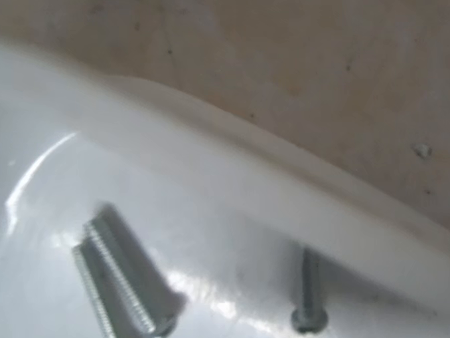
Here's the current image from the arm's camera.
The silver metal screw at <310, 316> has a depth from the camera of 11.7 centimeters.
